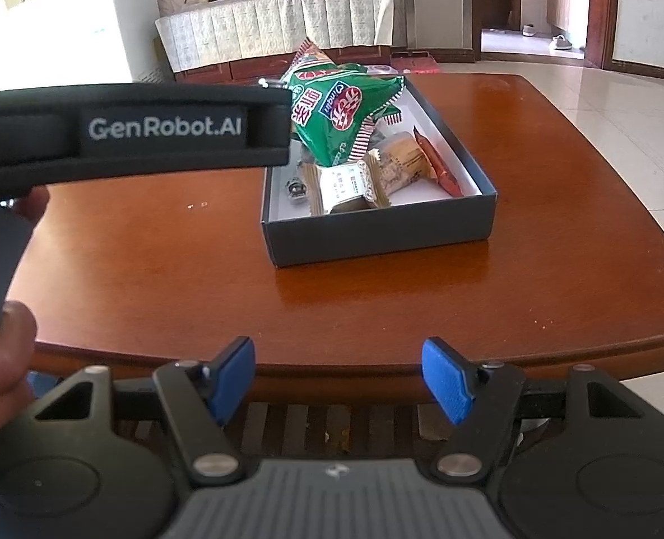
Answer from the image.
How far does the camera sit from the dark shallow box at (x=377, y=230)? ~31.1 cm
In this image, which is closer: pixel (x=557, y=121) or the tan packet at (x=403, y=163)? the tan packet at (x=403, y=163)
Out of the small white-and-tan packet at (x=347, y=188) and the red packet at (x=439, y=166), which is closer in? the small white-and-tan packet
